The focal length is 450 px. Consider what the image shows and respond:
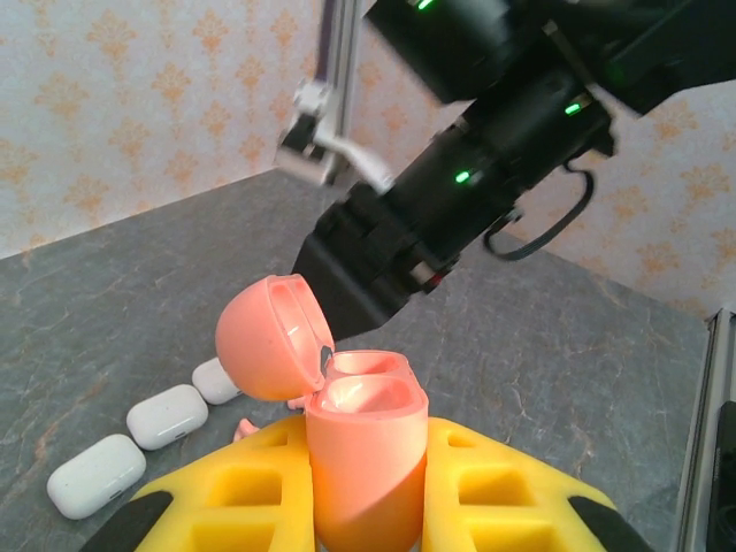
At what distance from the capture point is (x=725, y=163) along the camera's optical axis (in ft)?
1.90

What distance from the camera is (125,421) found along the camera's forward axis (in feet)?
1.24

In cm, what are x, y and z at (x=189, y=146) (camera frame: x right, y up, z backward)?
(-26.5, 20.0, -69.0)

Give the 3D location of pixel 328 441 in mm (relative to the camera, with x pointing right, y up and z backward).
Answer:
(-5, -25, -69)

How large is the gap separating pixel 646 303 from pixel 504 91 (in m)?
0.54

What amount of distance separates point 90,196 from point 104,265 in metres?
0.13

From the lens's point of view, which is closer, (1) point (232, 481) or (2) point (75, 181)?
(1) point (232, 481)

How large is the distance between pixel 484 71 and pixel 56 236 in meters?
0.60

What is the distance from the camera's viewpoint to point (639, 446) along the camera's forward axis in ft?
1.41

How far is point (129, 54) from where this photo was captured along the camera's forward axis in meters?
0.57

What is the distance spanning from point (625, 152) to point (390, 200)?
1.816 feet

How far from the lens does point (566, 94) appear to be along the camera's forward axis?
0.686ft

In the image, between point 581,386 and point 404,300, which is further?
point 581,386

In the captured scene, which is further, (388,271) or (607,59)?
(388,271)

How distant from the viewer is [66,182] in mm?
569

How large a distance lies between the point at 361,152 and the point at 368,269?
0.243ft

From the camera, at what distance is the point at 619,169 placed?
65.3 cm

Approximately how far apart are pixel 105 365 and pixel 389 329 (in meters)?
0.29

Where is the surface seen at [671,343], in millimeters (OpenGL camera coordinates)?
(389, -84, -566)

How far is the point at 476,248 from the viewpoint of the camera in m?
0.69

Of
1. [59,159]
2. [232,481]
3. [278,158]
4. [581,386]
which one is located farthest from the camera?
[59,159]

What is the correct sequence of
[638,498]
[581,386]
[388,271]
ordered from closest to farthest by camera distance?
[388,271] < [638,498] < [581,386]

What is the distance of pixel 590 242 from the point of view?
719 mm
